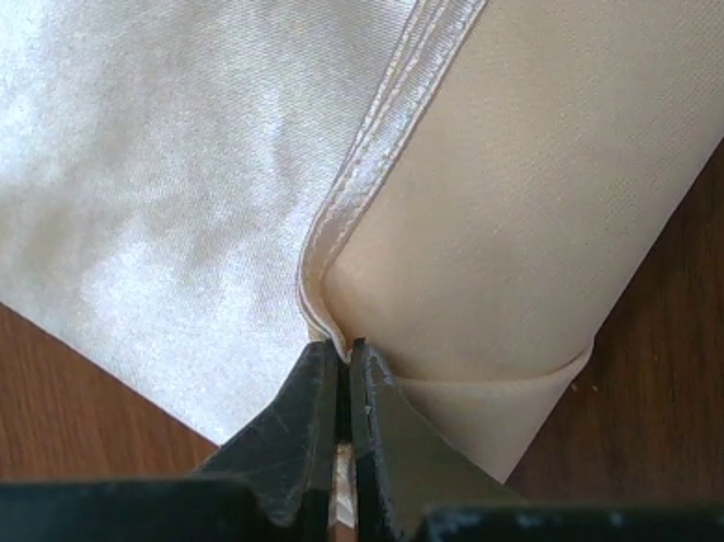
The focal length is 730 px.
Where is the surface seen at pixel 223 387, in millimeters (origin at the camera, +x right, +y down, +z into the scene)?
(-34, 28, 177)

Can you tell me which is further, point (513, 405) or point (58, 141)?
point (58, 141)

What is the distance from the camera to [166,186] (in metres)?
0.172

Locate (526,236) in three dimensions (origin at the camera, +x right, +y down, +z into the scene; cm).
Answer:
(2.9, -0.6, 13.0)

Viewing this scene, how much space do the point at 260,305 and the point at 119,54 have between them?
67 mm

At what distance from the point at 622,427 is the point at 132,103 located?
0.128 meters

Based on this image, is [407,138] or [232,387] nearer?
[407,138]

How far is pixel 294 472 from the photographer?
0.082 meters

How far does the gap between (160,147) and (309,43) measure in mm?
46

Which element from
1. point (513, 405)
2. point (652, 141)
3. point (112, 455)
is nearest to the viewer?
point (652, 141)

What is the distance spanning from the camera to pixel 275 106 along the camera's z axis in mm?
154

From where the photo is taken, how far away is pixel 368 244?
14.2cm

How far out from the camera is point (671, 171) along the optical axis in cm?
12.1

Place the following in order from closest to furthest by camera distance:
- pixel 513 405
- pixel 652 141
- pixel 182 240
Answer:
pixel 652 141 → pixel 513 405 → pixel 182 240

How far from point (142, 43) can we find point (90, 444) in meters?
0.115

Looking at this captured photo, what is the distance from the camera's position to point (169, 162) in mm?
170

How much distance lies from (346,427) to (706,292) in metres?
0.068

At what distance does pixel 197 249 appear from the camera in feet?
0.563

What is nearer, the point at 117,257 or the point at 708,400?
the point at 708,400

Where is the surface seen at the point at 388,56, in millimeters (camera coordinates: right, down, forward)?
(5, -41, 139)

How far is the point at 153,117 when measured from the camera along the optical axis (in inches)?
6.65

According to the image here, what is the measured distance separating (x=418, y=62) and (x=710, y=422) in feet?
0.271

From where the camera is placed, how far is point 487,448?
0.144 metres
